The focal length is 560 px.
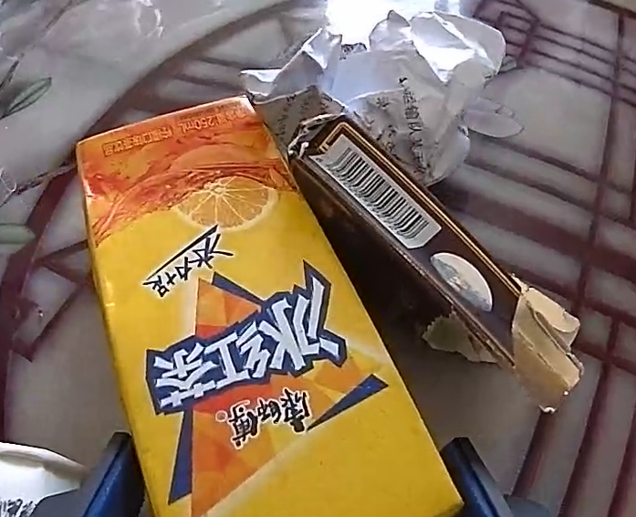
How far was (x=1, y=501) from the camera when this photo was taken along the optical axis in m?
0.094

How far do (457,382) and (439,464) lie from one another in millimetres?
54

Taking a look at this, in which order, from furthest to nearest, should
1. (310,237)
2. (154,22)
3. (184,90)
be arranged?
(154,22) → (184,90) → (310,237)

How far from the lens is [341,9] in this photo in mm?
274

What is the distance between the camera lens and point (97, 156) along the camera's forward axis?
151 millimetres

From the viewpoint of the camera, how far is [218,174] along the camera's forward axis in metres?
0.145

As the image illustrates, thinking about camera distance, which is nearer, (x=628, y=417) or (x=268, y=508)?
(x=268, y=508)

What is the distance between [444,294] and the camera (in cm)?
12.2

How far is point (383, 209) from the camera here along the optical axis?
130mm

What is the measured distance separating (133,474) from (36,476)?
0.022m

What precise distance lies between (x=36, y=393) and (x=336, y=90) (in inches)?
4.96

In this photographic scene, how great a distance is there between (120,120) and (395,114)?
5.06 inches

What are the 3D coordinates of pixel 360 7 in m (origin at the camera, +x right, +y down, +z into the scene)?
(0.023, -0.132, 0.275)

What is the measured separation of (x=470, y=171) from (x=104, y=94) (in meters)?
0.164

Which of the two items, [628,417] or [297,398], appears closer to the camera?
[297,398]

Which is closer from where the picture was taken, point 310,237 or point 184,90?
point 310,237

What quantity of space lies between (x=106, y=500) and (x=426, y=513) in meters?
0.058

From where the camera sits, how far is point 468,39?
173 mm

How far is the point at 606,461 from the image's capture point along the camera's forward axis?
0.438 feet

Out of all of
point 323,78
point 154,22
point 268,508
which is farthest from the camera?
point 154,22

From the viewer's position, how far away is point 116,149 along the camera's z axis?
0.153m

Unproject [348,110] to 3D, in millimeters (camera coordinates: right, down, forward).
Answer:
(9, -41, 152)

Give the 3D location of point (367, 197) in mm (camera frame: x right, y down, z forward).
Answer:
(12, -14, 132)
